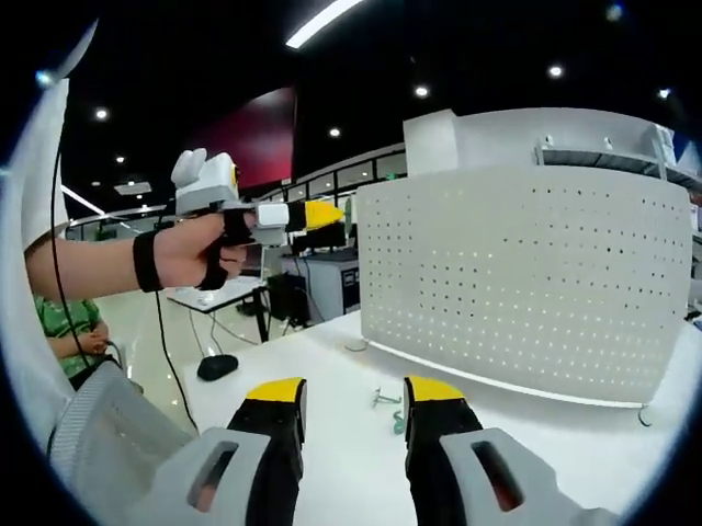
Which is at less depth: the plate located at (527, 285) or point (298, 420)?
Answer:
Point (298, 420)
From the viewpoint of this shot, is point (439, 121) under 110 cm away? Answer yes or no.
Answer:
No
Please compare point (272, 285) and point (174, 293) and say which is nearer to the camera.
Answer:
Point (174, 293)
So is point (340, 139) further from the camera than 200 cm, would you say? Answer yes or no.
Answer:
Yes
